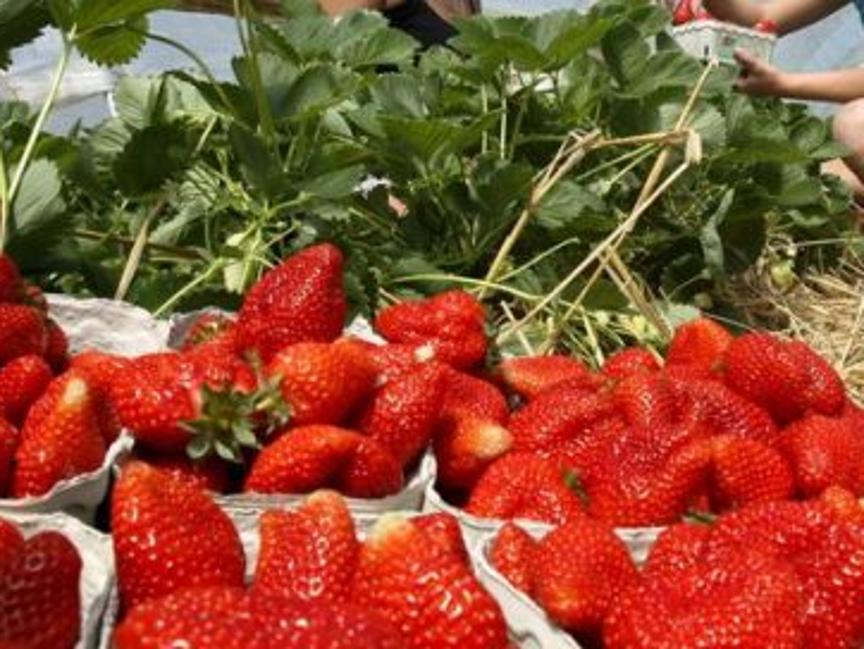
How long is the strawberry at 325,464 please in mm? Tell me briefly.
I'd put the strawberry at 325,464 at 55 mm.
